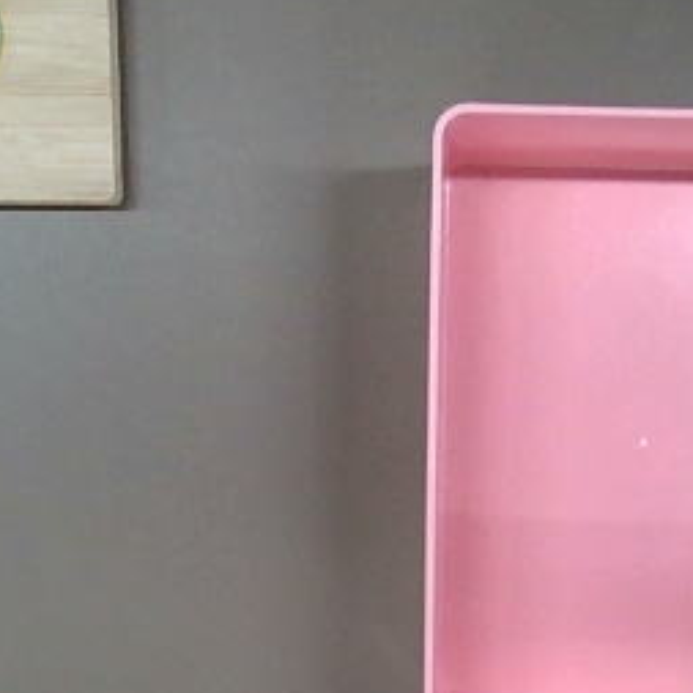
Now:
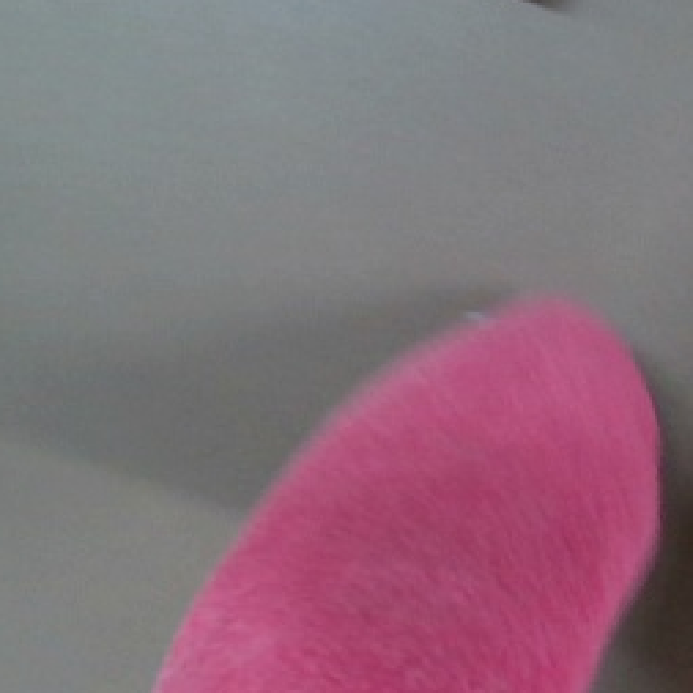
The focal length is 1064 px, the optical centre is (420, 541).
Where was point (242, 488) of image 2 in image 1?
[49, 563]
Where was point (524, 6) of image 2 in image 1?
[110, 214]
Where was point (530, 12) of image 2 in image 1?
[114, 216]
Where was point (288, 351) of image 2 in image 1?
[47, 464]
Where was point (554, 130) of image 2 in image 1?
[154, 276]
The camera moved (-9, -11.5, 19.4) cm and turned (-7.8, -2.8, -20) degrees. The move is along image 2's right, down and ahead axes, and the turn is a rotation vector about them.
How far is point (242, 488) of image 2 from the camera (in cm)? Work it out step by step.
Same point in image 1: (49, 563)
Lens distortion: small
Corrected for the turn = (49, 563) rotated by (7.8, 2.8, 20) degrees = (140, 302)
Disparity in y = 302 - 488 = -186 px
Pixels from centre = 302 - 541 = -239 px
Depth = (focal length * move down - pixels from centre * move ahead) / disparity = (1064 * (-11.5) - (-239) * 19.4) / (-186) = (-12236 - (-4636.6)) / (-186) = -7599.4 / (-186) = 40.9 cm
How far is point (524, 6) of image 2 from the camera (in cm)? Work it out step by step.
Same point in image 1: (110, 214)
Lens distortion: small
Corrected for the turn = (110, 214) rotated by (7.8, 2.8, 20) degrees = (310, -29)
Disparity in x = 310 - 524 = -214 px
Pixels from centre = 310 - 420 = -110 px
Depth = (focal length * move right - pixels from centre * move ahead) / disparity = (1064 * (-9) - (-110) * 19.4) / (-214) = (-9576 - (-2134)) / (-214) = -7442 / (-214) = 34.8 cm
